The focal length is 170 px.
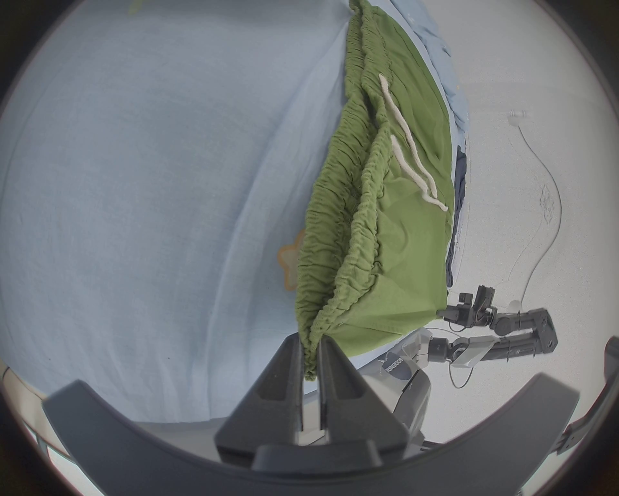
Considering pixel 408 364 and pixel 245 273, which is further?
pixel 408 364

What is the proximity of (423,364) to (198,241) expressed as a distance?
0.66 m

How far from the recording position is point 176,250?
62 mm

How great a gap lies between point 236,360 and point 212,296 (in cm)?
5.0

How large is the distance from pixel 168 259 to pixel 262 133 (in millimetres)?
76

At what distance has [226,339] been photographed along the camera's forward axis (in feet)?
0.27

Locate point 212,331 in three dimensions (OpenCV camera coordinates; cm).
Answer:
(-5.2, 4.5, 7.8)

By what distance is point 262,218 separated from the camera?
0.09 metres

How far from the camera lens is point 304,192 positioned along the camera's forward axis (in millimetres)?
98

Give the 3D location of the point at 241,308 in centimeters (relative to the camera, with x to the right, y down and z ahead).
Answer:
(-3.8, 3.4, 8.6)

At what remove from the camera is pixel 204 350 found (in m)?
0.08

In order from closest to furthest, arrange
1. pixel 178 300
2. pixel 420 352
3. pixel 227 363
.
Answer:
pixel 178 300 → pixel 227 363 → pixel 420 352

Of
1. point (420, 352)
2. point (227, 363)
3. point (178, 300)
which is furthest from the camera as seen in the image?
point (420, 352)

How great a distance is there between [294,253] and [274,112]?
8.3cm

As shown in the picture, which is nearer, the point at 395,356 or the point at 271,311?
the point at 271,311

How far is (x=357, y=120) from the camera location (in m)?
0.10

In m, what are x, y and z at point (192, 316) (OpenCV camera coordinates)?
(-0.059, 0.034, 0.070)

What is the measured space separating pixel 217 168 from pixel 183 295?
62mm

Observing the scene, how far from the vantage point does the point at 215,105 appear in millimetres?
57

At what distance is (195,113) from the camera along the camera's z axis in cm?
5.3

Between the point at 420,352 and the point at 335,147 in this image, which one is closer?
the point at 335,147

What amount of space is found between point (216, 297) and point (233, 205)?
0.154 feet

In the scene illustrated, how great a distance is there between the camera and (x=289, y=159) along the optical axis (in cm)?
8.7
